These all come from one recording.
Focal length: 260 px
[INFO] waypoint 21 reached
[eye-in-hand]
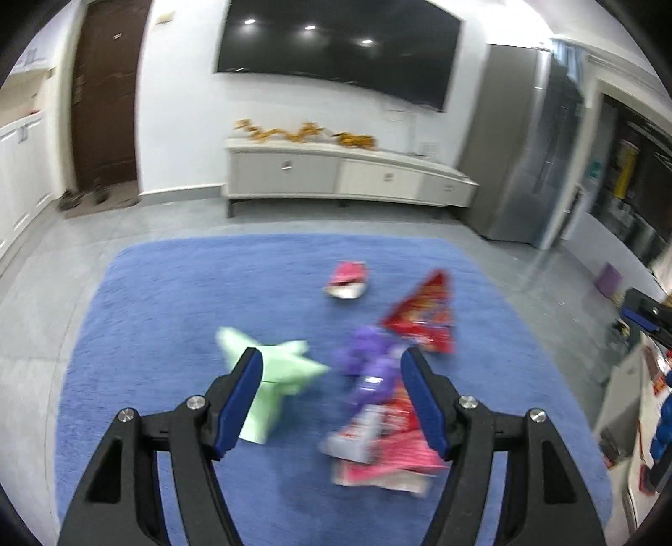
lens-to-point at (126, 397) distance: 14.6cm.
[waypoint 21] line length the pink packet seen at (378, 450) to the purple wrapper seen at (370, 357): 7.1cm.
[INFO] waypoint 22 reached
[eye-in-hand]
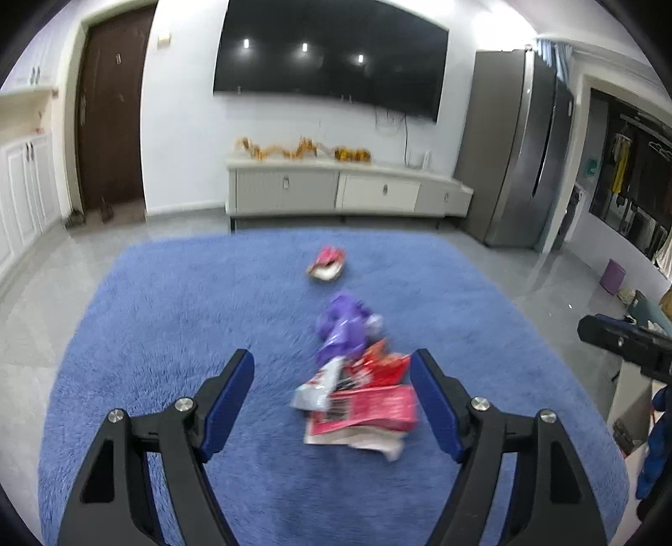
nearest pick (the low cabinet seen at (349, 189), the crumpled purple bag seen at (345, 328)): The crumpled purple bag.
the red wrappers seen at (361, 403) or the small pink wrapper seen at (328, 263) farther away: The small pink wrapper.
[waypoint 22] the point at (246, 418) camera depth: 16.8cm.
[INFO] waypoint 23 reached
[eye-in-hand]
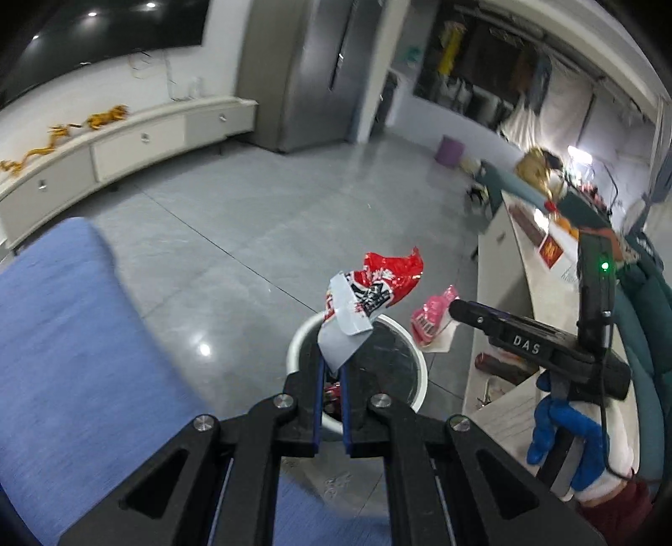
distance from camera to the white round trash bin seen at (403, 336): 48.3cm.
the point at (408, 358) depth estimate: 46.9cm.
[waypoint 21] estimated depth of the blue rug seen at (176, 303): 23.4cm.
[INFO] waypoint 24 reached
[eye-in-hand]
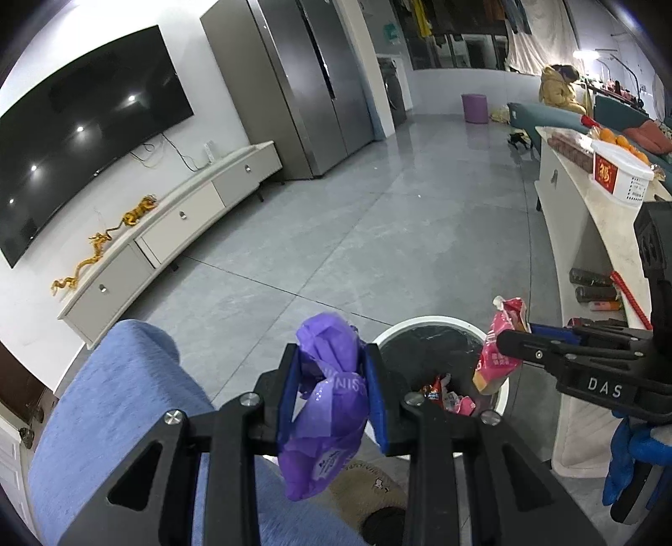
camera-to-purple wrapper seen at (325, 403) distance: 9.4cm.
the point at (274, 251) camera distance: 124.1cm.
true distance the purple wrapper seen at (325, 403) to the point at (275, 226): 143.2cm.
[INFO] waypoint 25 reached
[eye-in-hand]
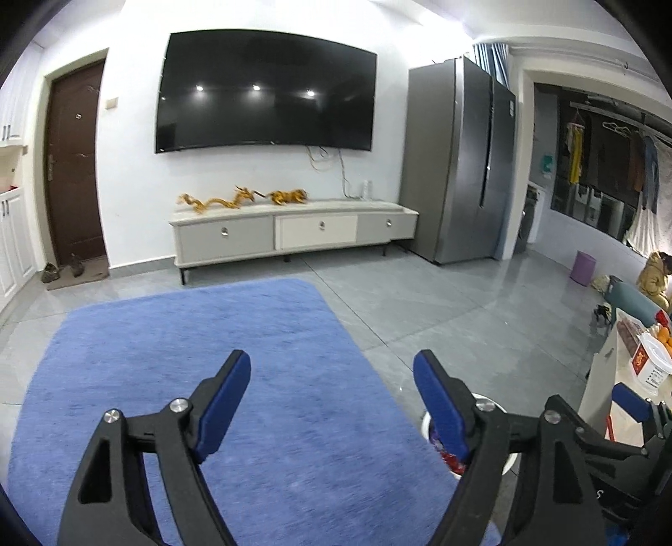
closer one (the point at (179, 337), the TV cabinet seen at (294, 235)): The point at (179, 337).
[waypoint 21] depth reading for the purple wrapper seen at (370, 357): 18.9cm.
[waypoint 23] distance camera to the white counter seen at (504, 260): 76.9cm.
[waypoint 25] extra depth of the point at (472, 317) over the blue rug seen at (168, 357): 101.7cm.
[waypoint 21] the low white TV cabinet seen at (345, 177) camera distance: 141.7cm.
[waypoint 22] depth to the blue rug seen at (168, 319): 23.3cm.
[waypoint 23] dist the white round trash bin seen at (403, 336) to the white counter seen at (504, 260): 58.0cm.
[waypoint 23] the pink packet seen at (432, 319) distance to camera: 23.8cm.
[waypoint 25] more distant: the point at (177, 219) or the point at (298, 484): The point at (177, 219).
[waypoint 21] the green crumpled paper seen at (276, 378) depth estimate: 16.6cm.
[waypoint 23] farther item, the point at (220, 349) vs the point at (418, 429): The point at (220, 349).
